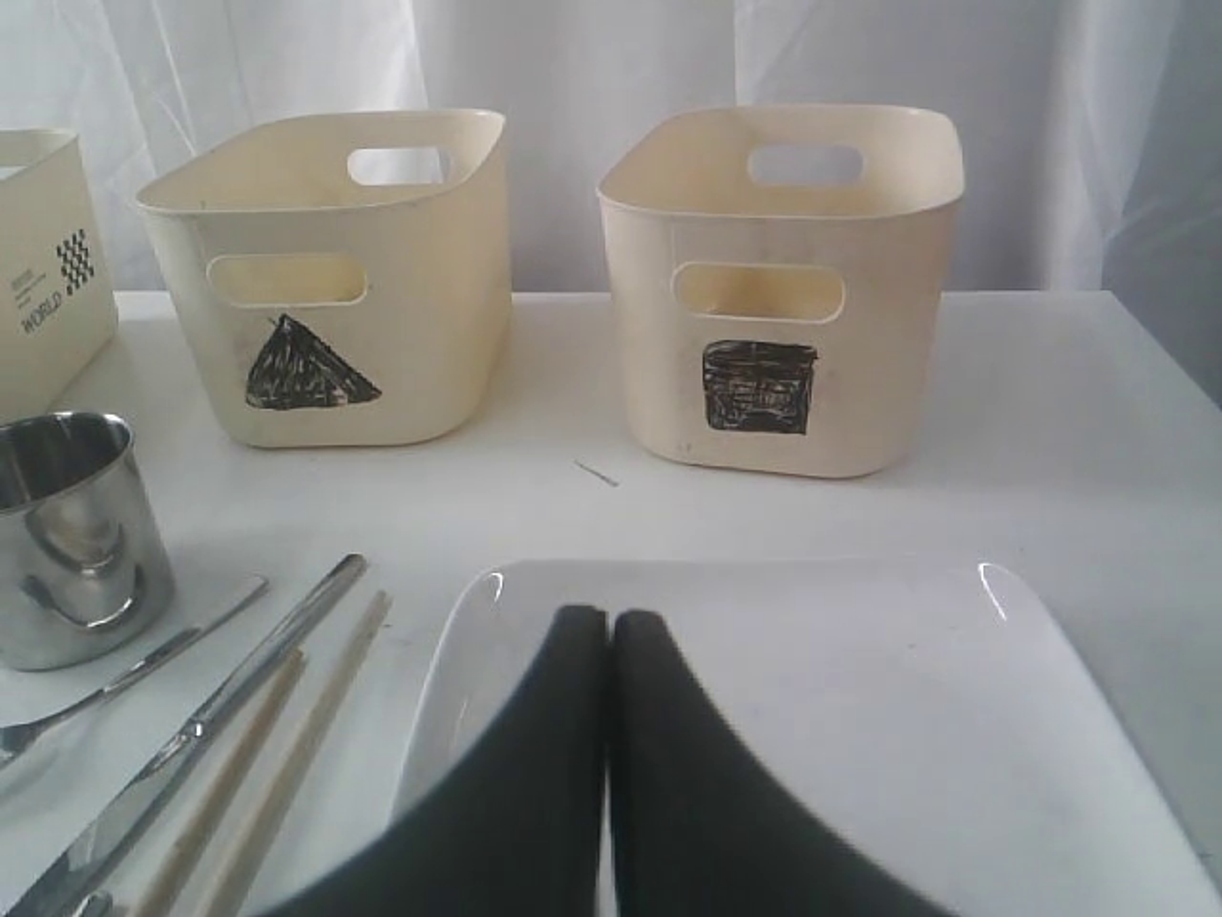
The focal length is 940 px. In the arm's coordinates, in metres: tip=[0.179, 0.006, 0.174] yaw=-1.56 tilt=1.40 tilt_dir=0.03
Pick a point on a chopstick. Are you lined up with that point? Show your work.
Chopstick: at (231, 887)
Going straight down, the gripper lands: below the image
Gap right in the image ≈ -0.140 m
Gap up in the image ≈ 0.106 m
Image right, in the arm's axes = (cos(yaw), sin(yaw)) = (cos(-1.56), sin(-1.56)) = (0.011, -1.000)
Image up, in the arm's axes = (-sin(yaw), cos(yaw)) = (1.000, 0.011)
Move = gap right × image right + gap up × image up = -0.140 × (0.011, -1.000) + 0.106 × (1.000, 0.011) = (0.104, 0.141) m
New position = tip + move = (0.179, 0.006) + (0.104, 0.141) = (0.283, 0.147) m
Distance to move = √(0.104² + 0.141²) = 0.175 m
Lined up (within 0.02 m)? 0.175 ≥ 0.02, so no
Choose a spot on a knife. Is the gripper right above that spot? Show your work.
Knife: at (128, 812)
Going straight down, the gripper lands: below the image
Gap right in the image ≈ -0.189 m
Gap up in the image ≈ 0.137 m
Image right, in the arm's axes = (cos(yaw), sin(yaw)) = (cos(-1.56), sin(-1.56)) = (0.011, -1.000)
Image up, in the arm's axes = (-sin(yaw), cos(yaw)) = (1.000, 0.011)
Move = gap right × image right + gap up × image up = -0.189 × (0.011, -1.000) + 0.137 × (1.000, 0.011) = (0.135, 0.191) m
New position = tip + move = (0.179, 0.006) + (0.135, 0.191) = (0.314, 0.197) m
Distance to move = √(0.135² + 0.191²) = 0.234 m
Lined up (within 0.02 m)? 0.234 ≥ 0.02, so no
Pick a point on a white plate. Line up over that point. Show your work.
White plate: at (913, 696)
Going straight down, the gripper lands: below the image
Gap right in the image ≈ 0.105 m
Gap up in the image ≈ 0.178 m
Image right, in the arm's axes = (cos(yaw), sin(yaw)) = (cos(-1.56), sin(-1.56)) = (0.011, -1.000)
Image up, in the arm's axes = (-sin(yaw), cos(yaw)) = (1.000, 0.011)
Move = gap right × image right + gap up × image up = 0.105 × (0.011, -1.000) + 0.178 × (1.000, 0.011) = (0.179, -0.103) m
New position = tip + move = (0.179, 0.006) + (0.179, -0.103) = (0.358, -0.097) m
Distance to move = √(0.179² + (-0.103)²) = 0.207 m
Already lined up (within 0.02 m)? 0.207 ≥ 0.02, so no
